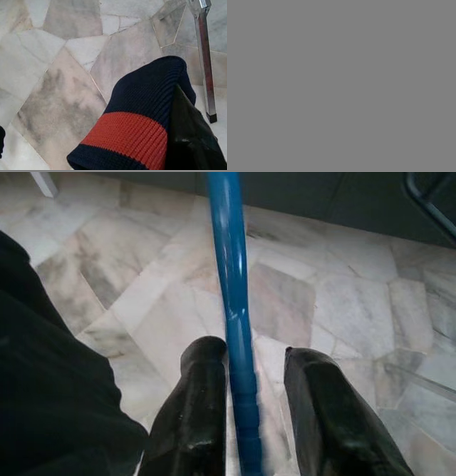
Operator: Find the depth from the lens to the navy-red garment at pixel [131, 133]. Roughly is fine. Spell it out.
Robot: Fifty-eight millimetres.
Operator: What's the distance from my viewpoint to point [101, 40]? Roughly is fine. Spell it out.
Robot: Eight hundred forty-eight millimetres.
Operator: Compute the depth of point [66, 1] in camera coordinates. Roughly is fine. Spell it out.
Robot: Nine hundred sixty-nine millimetres.
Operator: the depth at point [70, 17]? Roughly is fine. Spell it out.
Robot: Nine hundred thirty millimetres.
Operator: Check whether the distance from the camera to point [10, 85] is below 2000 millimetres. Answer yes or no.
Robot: Yes.
